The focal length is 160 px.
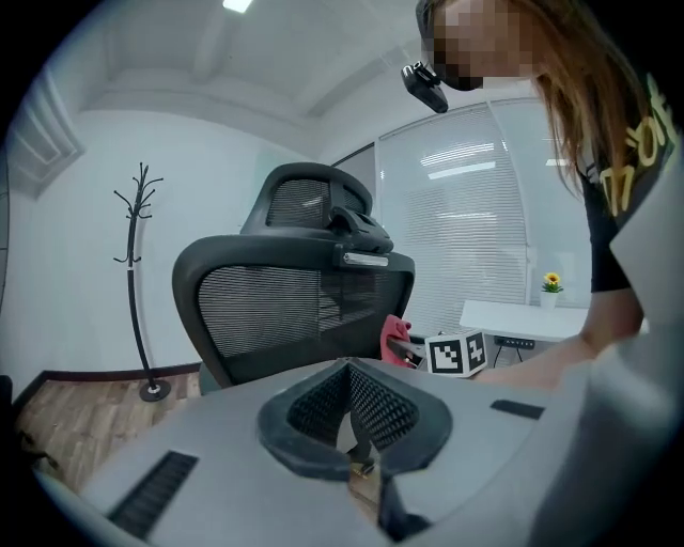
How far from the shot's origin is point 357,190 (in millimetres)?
370

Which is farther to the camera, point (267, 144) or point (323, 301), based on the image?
point (267, 144)

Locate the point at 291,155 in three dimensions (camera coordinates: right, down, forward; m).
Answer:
(-0.672, -1.500, 1.695)

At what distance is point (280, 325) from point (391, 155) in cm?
168.5

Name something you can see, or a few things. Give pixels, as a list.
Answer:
- small flower pot [553,287]
- coat rack [131,286]

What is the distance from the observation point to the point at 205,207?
112.3 cm

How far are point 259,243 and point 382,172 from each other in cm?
157.4

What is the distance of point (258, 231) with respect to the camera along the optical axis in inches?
9.93

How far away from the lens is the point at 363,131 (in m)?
1.456

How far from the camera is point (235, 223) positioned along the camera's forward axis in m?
1.329

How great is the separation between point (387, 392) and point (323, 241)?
0.645 ft

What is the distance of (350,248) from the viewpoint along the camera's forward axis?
0.750ft

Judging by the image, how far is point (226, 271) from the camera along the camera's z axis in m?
0.172

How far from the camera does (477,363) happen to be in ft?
0.631

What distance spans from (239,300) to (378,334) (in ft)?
1.207

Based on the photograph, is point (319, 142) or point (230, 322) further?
point (319, 142)

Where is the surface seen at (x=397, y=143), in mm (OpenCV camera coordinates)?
(492, -1240, 1234)
